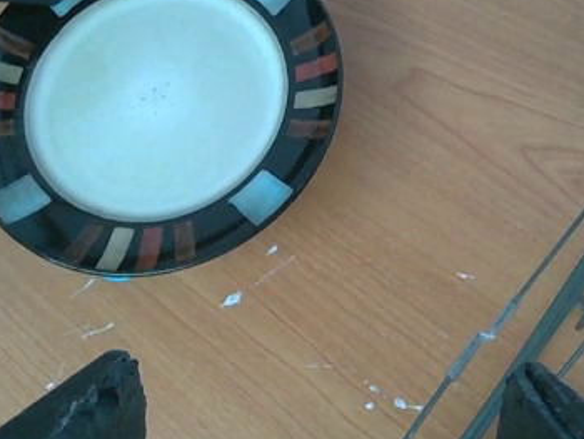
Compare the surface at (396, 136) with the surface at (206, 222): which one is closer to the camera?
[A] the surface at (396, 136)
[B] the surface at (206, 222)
B
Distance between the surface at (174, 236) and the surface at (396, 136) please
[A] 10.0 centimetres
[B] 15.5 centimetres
B
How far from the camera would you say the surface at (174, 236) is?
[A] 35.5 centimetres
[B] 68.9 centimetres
A
